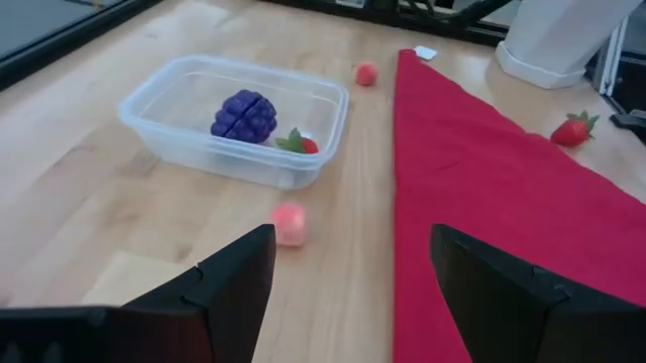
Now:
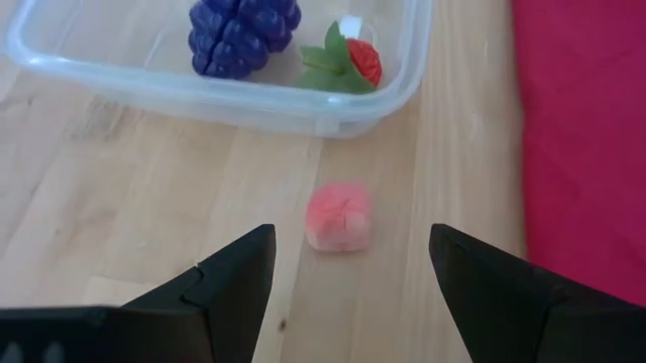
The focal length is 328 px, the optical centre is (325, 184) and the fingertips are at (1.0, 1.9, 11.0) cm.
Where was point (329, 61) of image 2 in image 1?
[290, 144]
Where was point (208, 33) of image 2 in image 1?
[225, 124]
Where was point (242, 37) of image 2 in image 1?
[243, 130]
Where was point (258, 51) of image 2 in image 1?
[250, 139]
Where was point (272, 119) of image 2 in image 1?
[252, 174]
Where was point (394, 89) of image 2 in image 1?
[322, 153]
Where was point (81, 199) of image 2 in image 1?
[118, 206]
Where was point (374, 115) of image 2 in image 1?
[314, 165]
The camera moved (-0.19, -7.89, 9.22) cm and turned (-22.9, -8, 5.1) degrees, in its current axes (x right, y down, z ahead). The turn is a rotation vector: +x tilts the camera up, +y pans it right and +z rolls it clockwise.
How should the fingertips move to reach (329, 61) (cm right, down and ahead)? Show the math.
In image 1: (290, 144)
Lens distortion: small
Without the rotation = (290, 144) rotated by (22.9, 8, -5.1) degrees = (325, -2)
Parallax in y = -2 - 61 = -63 px
Pixels from centre = -2 - 184 = -186 px
Depth = (focal length · move down - pixels from centre · move ahead) / parallax = (328 · (-7.89) - (-186) · 9.22) / (-63) = (-2587.92 - (-1714.92)) / (-63) = -873 / (-63) = 13.9 cm
Right of the camera = (x - centre x) · depth / focal length = (329 - 325) · 13.9 / 328 = 0.2 cm
Down from the camera = (y - centre y) · depth / focal length = (61 - 184) · 13.9 / 328 = -5.2 cm
From the fingertips = (right, down, depth) - fingertips = (0.2, -5.2, 13.9) - (1.0, 1.9, 11.0) = (-0.8, -7.1, 2.9) cm
Between the fingers? no
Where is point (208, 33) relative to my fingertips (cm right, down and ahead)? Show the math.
In image 1: (225, 124)
Lens distortion: small
Without the rotation = (225, 124) rotated by (22.9, 8, -5.1) degrees = (250, -17)
Parallax in y = -17 - 33 = -50 px
Pixels from centre = -17 - 184 = -201 px
Depth = (focal length · move down - pixels from centre · move ahead) / parallax = (328 · (-7.89) - (-201) · 9.22) / (-50) = (-2587.92 - (-1853.22)) / (-50) = -734.7 / (-50) = 14.7 cm
Right of the camera = (x - centre x) · depth / focal length = (208 - 325) · 14.7 / 328 = -5.2 cm
Down from the camera = (y - centre y) · depth / focal length = (33 - 184) · 14.7 / 328 = -6.8 cm
From the fingertips = (right, down, depth) - fingertips = (-5.2, -6.8, 14.7) - (1.0, 1.9, 11.0) = (-6.2, -8.7, 3.7) cm
Between the fingers? no
